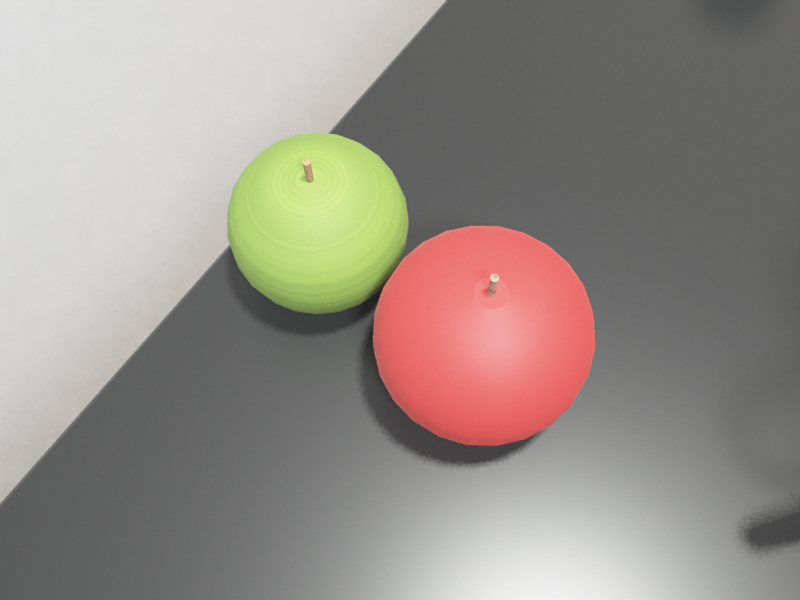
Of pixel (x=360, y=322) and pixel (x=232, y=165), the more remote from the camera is pixel (x=232, y=165).
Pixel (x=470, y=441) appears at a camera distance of 26cm.
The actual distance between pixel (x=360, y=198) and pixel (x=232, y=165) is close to 79cm.
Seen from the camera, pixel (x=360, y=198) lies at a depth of 27cm.
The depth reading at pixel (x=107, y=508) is 29cm.
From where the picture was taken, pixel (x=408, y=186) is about 34cm away.
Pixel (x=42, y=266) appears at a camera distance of 83cm.
